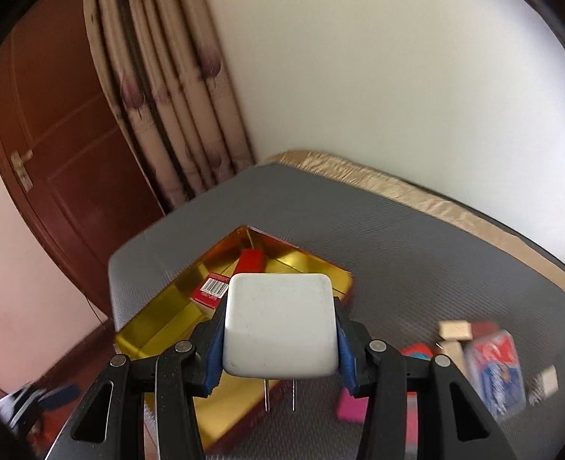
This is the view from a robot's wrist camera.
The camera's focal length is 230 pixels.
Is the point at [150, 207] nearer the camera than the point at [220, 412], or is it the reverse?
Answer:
the point at [220, 412]
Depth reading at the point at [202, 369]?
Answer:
about 63 millimeters
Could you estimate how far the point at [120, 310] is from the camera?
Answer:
about 299 millimeters
